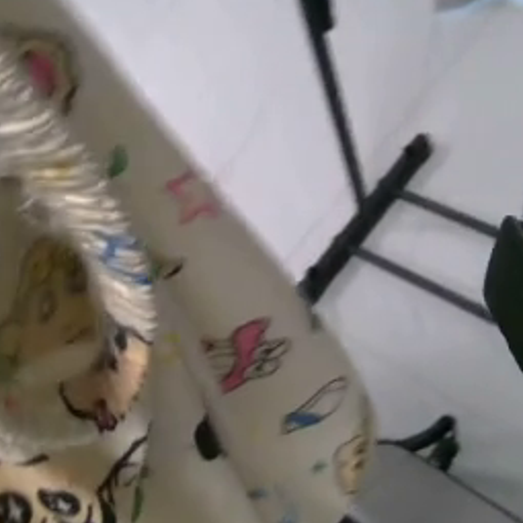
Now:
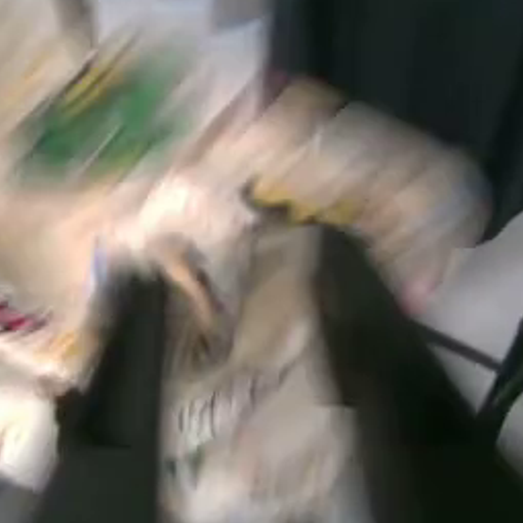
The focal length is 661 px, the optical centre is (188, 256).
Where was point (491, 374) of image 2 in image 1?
out of view
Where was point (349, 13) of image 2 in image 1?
out of view
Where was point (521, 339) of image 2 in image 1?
out of view
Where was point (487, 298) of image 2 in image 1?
out of view
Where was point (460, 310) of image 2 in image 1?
out of view
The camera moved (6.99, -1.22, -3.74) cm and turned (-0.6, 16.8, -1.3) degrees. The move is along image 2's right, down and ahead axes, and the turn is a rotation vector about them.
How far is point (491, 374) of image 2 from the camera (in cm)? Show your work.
Same point in image 1: out of view, so can't triangulate
Depth by eye ~ 109.1 cm
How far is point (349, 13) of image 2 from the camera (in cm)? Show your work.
Same point in image 1: out of view, so can't triangulate
Depth by eye ~ 47.5 cm
